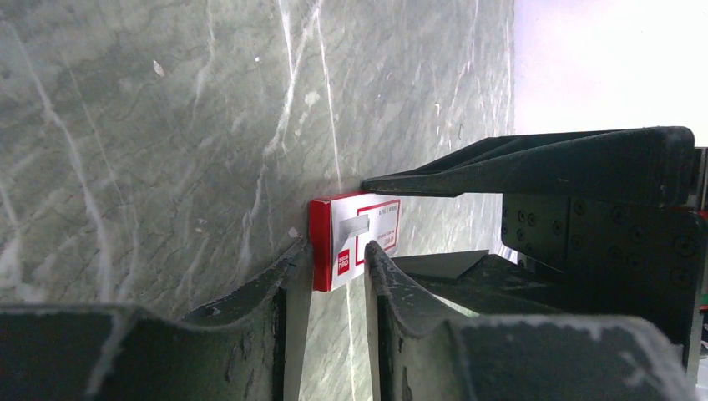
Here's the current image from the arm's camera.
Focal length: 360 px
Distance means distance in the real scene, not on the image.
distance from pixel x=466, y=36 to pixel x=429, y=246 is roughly 17.4 centimeters
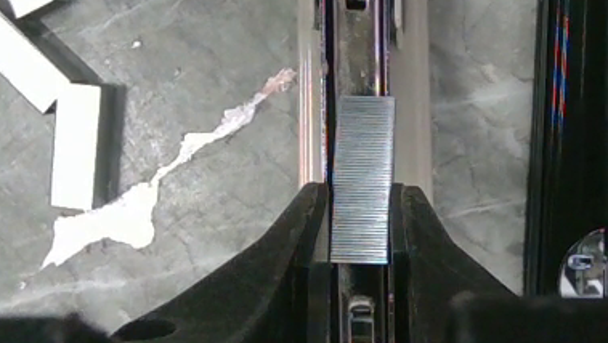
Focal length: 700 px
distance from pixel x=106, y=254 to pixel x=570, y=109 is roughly 13.0 centimeters
